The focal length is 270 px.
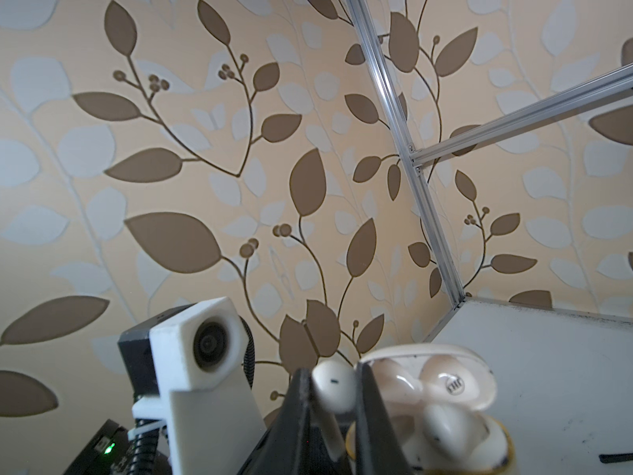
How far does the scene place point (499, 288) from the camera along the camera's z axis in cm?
70.6

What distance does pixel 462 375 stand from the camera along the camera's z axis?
95 millimetres

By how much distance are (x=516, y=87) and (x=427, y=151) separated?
0.227 meters

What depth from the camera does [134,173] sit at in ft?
1.522

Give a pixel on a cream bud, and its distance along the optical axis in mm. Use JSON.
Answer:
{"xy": [332, 384], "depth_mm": 82}

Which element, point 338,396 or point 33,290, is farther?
point 33,290

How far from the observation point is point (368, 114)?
2.345ft

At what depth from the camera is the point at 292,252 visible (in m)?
0.591

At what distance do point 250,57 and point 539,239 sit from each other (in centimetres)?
74.2

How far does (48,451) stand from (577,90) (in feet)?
3.145

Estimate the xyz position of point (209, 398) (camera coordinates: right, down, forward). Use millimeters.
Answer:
(-49, 70, 130)

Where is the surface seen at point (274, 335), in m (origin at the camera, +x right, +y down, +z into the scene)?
(-0.083, 0.189, 0.562)

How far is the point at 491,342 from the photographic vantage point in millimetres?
589

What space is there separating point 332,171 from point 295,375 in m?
0.595

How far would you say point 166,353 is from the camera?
4.54 inches

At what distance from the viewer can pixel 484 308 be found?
27.37 inches

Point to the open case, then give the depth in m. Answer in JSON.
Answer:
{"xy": [431, 382], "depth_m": 0.101}

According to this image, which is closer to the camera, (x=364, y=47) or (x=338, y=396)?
(x=338, y=396)

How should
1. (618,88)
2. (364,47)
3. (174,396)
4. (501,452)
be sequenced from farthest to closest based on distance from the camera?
(364,47)
(618,88)
(174,396)
(501,452)
